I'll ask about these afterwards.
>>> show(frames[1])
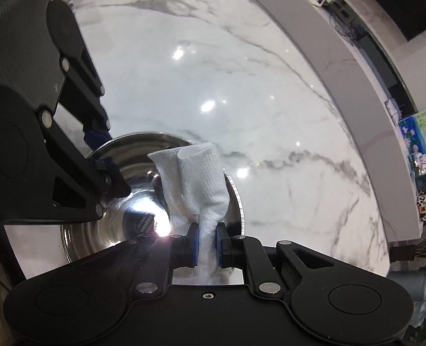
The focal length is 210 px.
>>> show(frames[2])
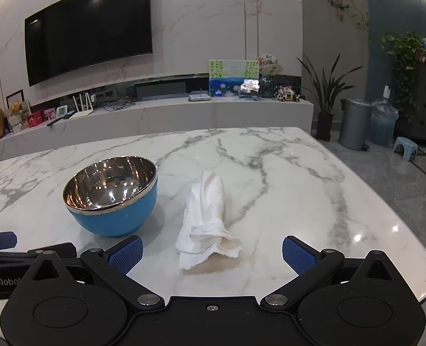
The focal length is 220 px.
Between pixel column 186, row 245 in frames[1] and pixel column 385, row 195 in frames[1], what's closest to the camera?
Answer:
pixel column 186, row 245 in frames[1]
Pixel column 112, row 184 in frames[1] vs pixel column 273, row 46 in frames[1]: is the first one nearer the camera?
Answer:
yes
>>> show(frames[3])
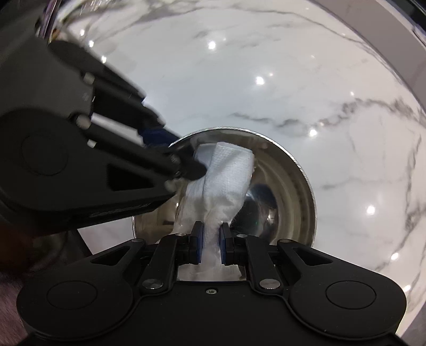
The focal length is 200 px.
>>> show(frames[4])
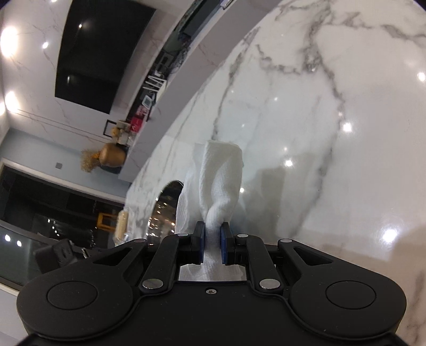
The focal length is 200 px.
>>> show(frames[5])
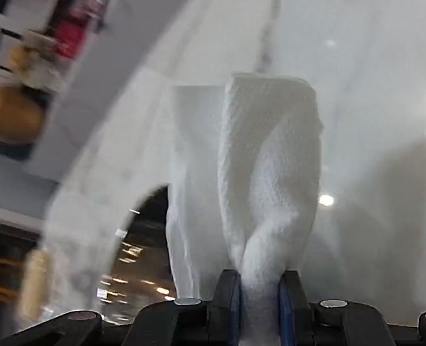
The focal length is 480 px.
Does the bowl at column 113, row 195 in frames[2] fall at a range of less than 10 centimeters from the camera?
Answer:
no
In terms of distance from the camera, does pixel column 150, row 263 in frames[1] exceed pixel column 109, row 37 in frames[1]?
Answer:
no
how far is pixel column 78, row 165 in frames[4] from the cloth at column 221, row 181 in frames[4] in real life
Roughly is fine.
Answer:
297 centimeters
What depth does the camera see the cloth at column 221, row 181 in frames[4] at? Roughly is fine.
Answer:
14 centimeters
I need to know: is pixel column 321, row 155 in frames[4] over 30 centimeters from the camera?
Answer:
no
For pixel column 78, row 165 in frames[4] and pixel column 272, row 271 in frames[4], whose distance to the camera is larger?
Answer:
pixel column 78, row 165 in frames[4]
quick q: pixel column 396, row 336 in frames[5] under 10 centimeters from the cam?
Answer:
yes
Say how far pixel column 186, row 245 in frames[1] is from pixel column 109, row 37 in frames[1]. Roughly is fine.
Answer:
21 centimeters
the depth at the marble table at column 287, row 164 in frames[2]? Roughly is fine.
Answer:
43 centimeters
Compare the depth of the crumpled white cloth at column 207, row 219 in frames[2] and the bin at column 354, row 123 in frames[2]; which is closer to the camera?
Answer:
the crumpled white cloth
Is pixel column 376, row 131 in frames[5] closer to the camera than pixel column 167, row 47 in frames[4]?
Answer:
yes
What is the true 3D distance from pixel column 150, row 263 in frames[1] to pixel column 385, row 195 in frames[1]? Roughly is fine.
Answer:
67 centimeters
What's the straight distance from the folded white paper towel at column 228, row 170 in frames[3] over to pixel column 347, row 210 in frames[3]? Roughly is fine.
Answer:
17 centimeters
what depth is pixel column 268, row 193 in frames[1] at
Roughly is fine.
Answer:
19 centimeters
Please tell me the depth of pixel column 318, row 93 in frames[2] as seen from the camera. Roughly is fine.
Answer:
155 centimeters
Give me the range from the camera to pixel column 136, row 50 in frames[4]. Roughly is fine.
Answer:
132 centimeters
